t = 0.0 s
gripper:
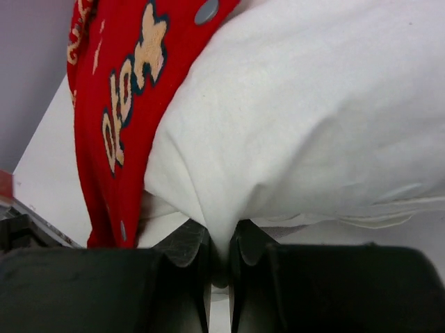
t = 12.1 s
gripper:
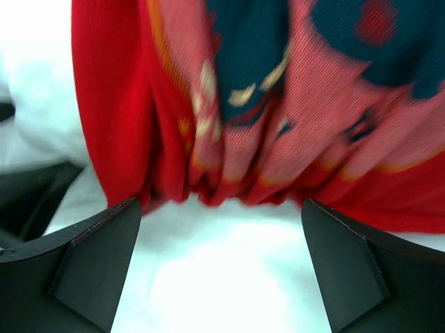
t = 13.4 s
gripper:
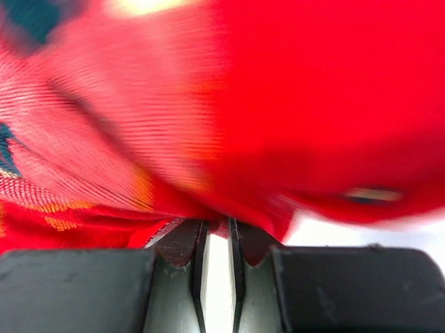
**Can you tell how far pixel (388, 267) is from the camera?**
3.1 cm

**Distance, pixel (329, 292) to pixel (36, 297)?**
3.2 cm

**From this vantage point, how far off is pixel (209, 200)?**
12.2 cm

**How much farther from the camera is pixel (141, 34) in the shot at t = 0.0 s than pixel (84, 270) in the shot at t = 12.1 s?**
5.2 cm

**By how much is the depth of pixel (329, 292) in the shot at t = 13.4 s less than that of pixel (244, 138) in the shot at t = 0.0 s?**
7.0 cm

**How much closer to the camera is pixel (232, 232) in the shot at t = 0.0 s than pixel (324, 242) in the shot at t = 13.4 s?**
12.4 cm

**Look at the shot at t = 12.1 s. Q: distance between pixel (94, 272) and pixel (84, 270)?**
0.8 cm

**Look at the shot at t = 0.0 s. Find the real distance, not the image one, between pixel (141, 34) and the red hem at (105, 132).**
7.0 cm

